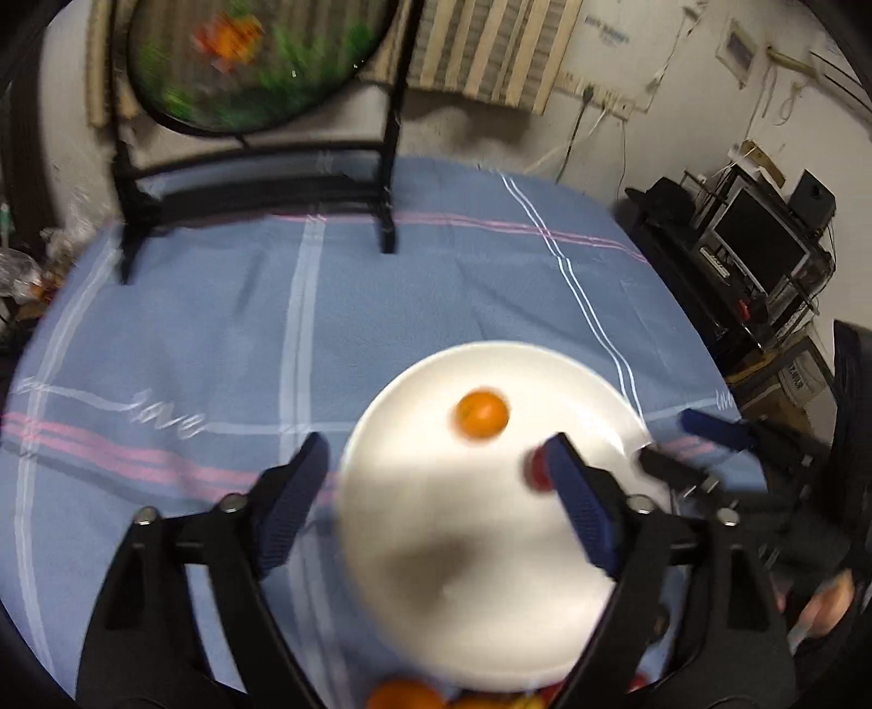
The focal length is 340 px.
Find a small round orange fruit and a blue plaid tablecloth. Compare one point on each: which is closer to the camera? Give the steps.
Small round orange fruit: pixel (483, 413), depth ~ 21.6 cm
Blue plaid tablecloth: pixel (218, 328), depth ~ 25.2 cm
Comparison: 21.6 < 25.2
Closer to the camera: small round orange fruit
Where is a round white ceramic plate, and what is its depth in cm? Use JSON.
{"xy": [436, 573], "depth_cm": 17.7}
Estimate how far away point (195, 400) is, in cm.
21.3
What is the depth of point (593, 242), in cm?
45.3
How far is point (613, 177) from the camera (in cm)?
104.4
